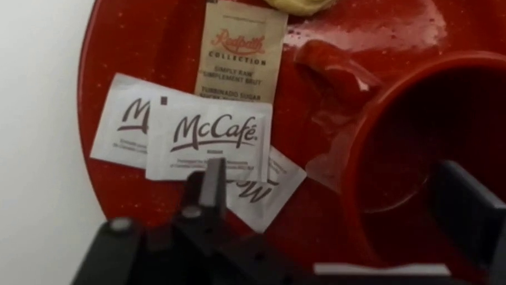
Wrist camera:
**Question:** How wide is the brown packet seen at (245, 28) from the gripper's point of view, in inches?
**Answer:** Maybe 1.6 in.

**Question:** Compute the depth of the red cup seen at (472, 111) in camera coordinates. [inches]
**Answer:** Approximately 8.0 in.

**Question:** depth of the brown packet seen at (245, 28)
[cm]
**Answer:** Around 20.9 cm.

